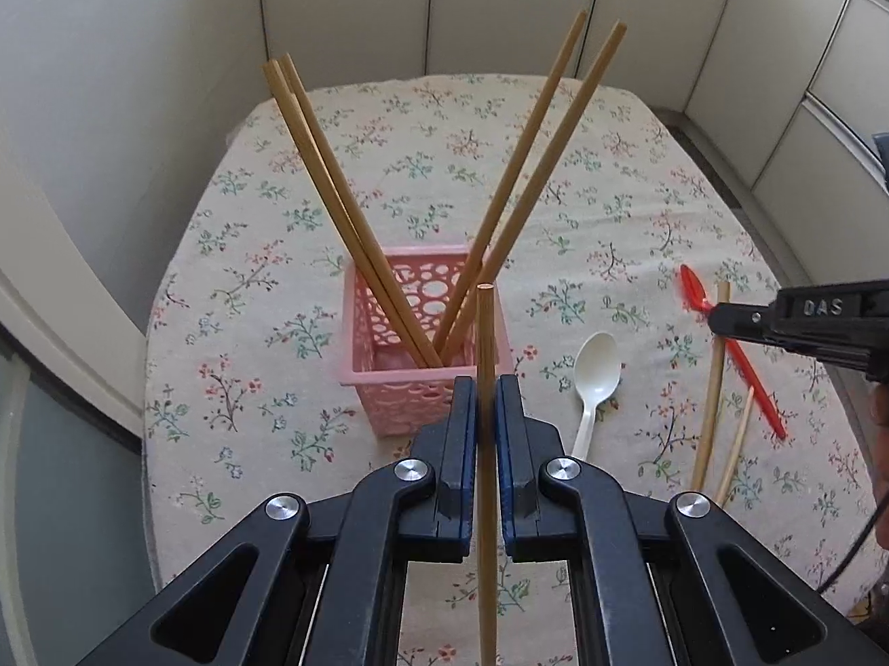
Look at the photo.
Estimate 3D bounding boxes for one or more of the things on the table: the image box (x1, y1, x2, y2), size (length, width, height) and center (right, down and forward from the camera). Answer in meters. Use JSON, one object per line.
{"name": "white plastic spoon", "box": [571, 332, 622, 460], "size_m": [0.094, 0.035, 0.015], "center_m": [0.108, 0.047, 0.286]}

